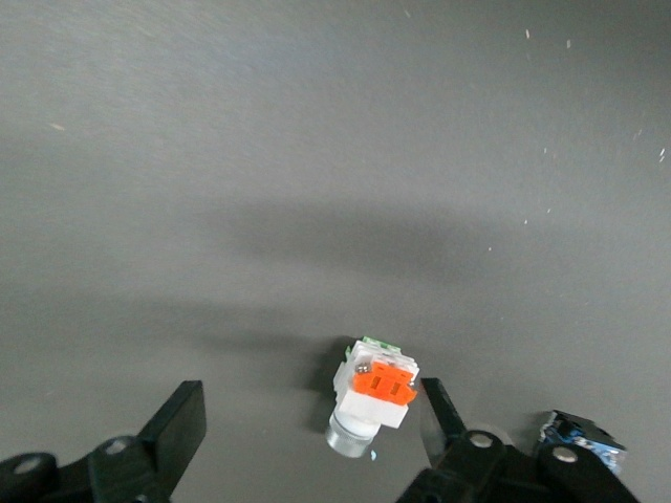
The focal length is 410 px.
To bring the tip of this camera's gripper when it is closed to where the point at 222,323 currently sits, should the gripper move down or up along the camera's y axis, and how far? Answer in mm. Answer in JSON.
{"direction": "up", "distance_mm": 25}

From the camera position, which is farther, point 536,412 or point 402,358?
point 536,412

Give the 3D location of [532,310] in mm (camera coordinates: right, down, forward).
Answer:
(118, 33, 247)

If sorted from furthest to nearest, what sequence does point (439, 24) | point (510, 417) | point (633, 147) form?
point (510, 417), point (633, 147), point (439, 24)

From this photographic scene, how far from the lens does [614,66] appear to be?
0.212 m

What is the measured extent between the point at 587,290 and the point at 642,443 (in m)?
0.135

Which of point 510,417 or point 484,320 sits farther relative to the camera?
point 510,417

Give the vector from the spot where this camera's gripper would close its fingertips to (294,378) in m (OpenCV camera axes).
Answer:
(-0.016, 0.010, 0.076)

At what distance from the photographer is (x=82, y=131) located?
191 millimetres

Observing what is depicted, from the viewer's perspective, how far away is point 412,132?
0.209 meters

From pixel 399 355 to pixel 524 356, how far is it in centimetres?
8.5

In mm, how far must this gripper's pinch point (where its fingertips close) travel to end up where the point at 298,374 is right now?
77

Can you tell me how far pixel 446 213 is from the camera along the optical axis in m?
0.223

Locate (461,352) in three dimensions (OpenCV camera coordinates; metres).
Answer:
(0.076, 0.059, 0.249)

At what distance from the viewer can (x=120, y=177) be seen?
0.650ft

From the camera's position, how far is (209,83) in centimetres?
19.1

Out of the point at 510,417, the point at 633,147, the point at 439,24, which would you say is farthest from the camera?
the point at 510,417

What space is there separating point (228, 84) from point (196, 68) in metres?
0.016

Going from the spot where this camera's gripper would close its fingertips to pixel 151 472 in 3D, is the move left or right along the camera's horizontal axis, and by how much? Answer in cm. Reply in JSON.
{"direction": "left", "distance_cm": 3.2}

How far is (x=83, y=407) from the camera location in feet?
0.751

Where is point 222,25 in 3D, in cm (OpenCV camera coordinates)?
(-5.3, -10.6, 18.6)

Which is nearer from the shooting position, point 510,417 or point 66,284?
point 66,284

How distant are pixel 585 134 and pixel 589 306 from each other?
0.105 meters

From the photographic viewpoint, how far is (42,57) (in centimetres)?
18.1

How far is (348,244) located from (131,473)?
5.91 inches

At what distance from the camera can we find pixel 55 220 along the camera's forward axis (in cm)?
20.0

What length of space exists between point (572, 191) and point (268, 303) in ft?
0.598
